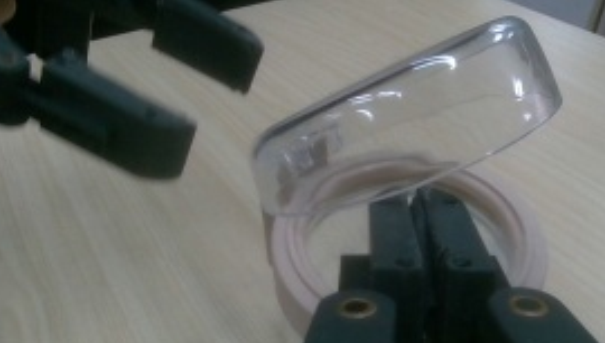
camera to pixel column 321, row 30 distance pls
In m, please. 0.478 meters
What is the Euclidean distance between pixel column 276, row 261 and pixel column 498, row 306? In m, please. 0.064 meters
Which of pixel column 276, row 261 or pixel column 498, row 306 is the shorter distance from the camera? pixel column 498, row 306
When you look at this picture and think about how far things are from the camera, which would you say is nearer, pixel column 196, row 247 or pixel column 189, row 93? pixel column 196, row 247
